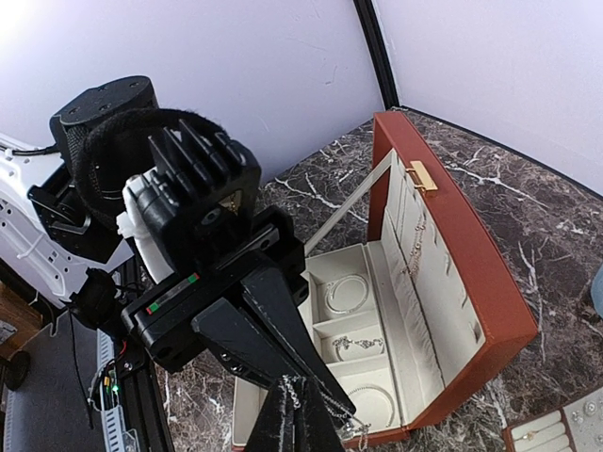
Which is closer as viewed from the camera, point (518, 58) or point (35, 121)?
point (518, 58)

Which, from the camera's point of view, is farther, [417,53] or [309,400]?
[417,53]

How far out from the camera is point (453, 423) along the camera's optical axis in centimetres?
25.7

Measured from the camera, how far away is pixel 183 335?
135 mm

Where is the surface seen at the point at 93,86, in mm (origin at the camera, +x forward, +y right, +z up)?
(473, -362, 256)

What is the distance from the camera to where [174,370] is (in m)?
0.157

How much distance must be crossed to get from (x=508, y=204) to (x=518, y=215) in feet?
0.082

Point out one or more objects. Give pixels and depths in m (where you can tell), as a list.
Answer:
- bracelet hoop (347, 293)
- open reddish-brown box (471, 274): 0.140 m

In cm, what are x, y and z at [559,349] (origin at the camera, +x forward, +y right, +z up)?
(25.2, 29.2, -13.5)

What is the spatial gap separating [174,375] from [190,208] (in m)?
0.433

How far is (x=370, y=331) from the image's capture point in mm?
365

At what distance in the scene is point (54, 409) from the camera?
0.433 m

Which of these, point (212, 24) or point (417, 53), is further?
point (417, 53)

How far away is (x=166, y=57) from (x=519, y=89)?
627 millimetres

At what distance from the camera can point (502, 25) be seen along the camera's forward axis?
36.7 cm

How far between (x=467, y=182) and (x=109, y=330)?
0.644 m

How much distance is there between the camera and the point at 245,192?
0.092 meters

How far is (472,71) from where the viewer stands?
1.593 feet
